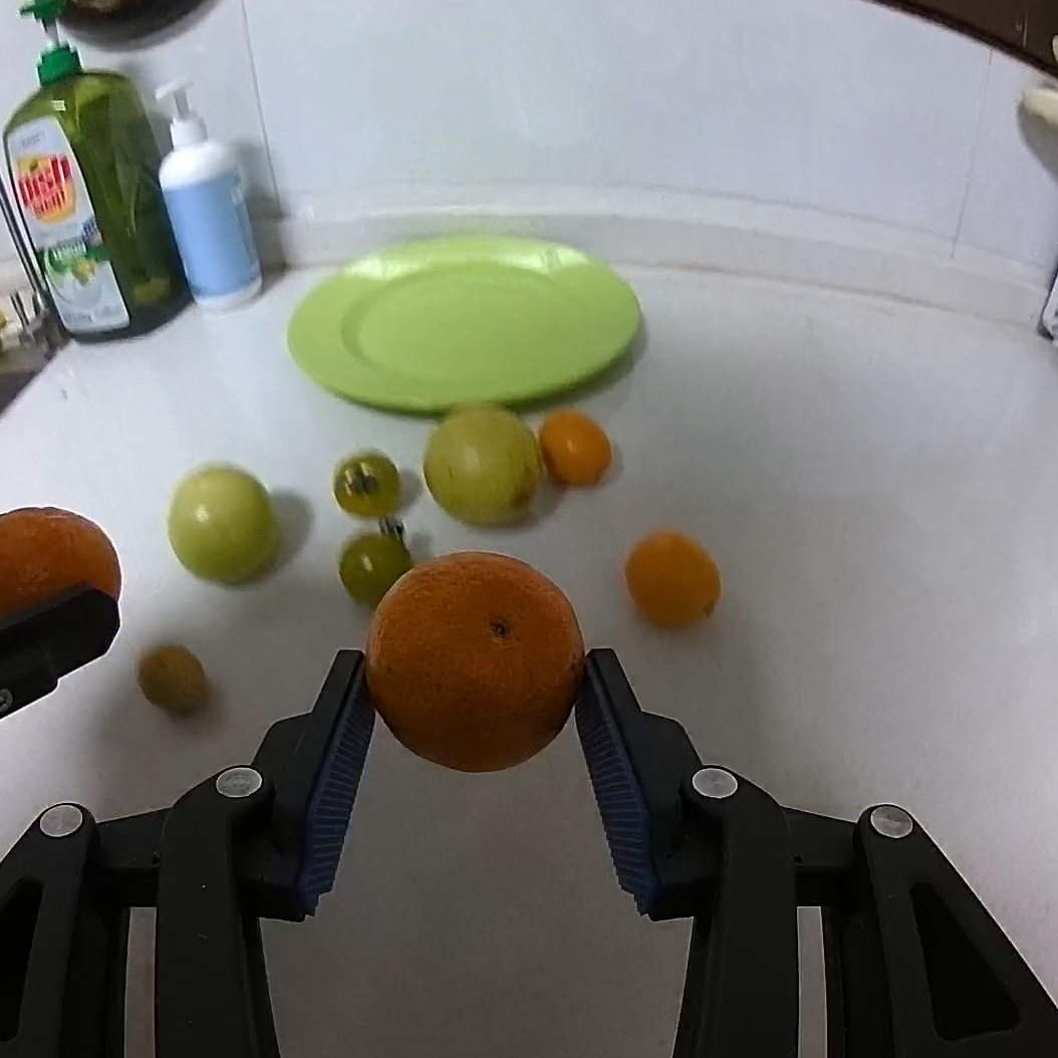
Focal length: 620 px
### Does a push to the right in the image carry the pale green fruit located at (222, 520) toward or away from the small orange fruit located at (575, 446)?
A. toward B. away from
A

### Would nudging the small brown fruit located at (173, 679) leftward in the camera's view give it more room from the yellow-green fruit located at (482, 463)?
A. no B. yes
B

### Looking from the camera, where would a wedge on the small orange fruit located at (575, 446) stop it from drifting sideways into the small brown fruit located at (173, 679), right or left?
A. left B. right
A

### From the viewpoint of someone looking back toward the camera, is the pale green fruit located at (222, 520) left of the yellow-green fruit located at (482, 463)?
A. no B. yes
A

